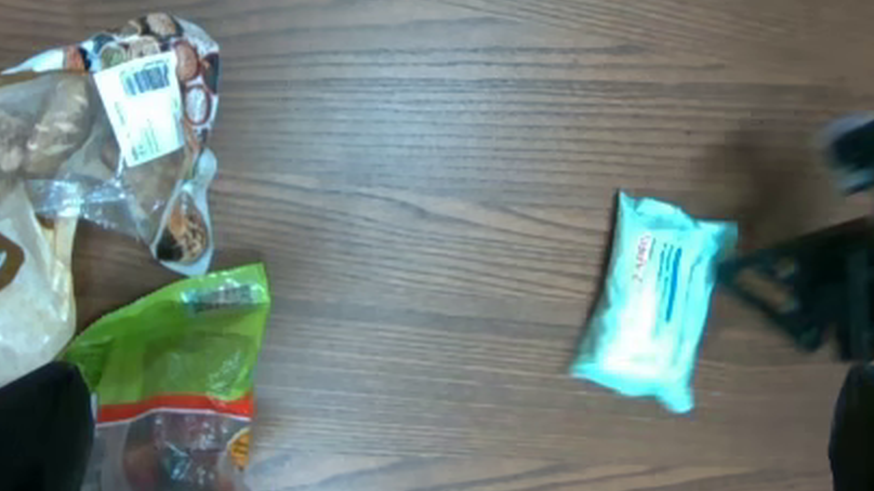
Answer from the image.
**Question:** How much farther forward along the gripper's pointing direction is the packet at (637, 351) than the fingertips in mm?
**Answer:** 292 millimetres

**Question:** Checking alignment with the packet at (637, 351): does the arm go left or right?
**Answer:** Right

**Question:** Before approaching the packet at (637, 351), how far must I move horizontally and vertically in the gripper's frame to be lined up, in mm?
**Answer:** Right: 124 millimetres, then down: 251 millimetres

